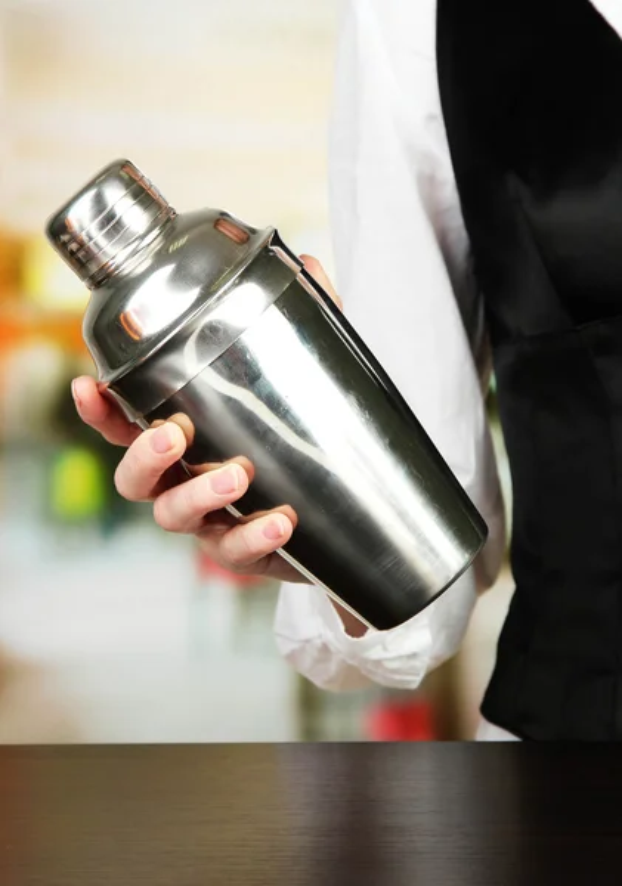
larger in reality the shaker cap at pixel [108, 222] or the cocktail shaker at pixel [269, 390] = cocktail shaker
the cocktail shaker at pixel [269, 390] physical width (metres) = 0.099
